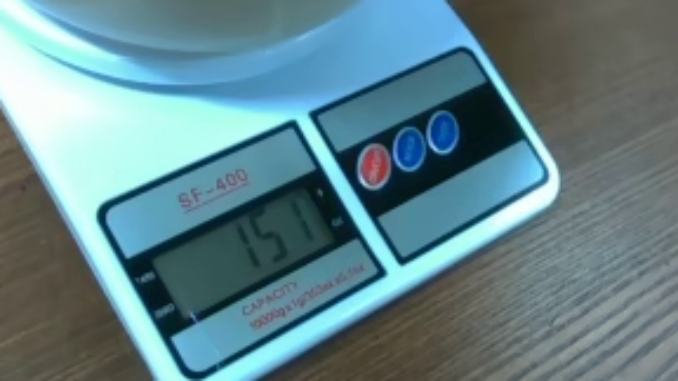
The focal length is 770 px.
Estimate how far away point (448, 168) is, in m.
0.248
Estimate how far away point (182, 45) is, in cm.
19.4
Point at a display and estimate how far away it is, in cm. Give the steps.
Location: (243, 252)
Edge pixels: (171, 289), (319, 212)
Apparent size = √((319 − 171)² + (289 − 212)²) = 167 px
Actual size ≈ 5.0 cm
Distance = focal length × actual size ÷ apparent size = 770 × 5.0 ÷ 167 = 23.1 cm
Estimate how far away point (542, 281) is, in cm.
26.3
